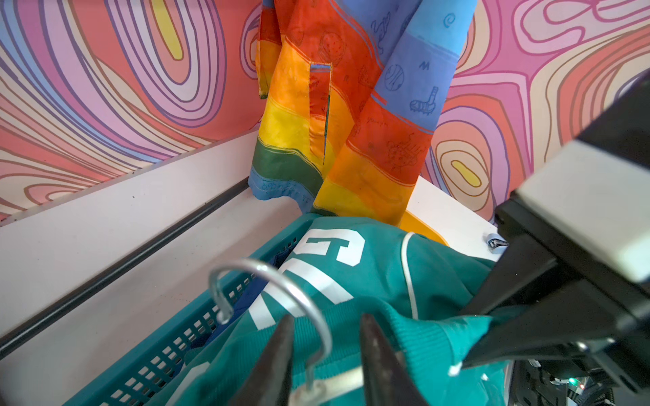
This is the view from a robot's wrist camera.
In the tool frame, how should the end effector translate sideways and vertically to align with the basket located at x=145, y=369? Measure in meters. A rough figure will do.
Left: 0.18 m, down: 0.16 m.

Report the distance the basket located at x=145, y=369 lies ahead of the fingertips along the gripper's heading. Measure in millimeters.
Approx. 70 mm.

